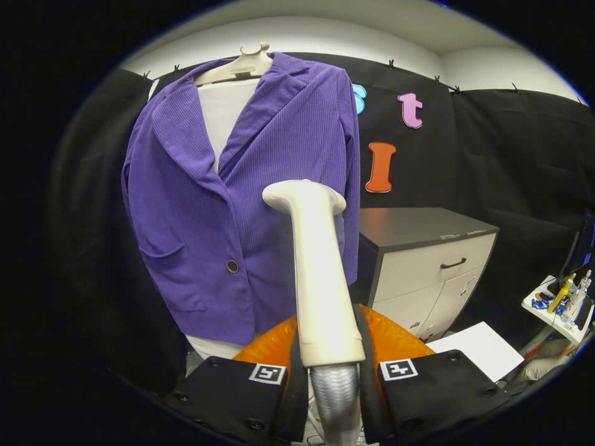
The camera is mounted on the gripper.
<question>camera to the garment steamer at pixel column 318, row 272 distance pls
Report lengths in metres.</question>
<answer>0.125 metres</answer>
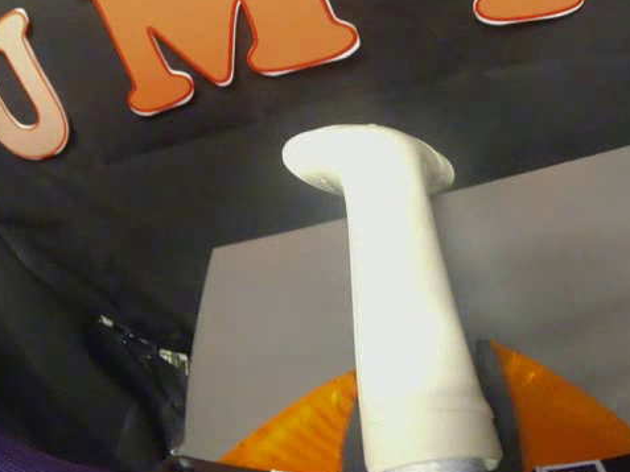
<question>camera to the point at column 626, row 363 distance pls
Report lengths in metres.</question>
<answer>0.159 metres</answer>
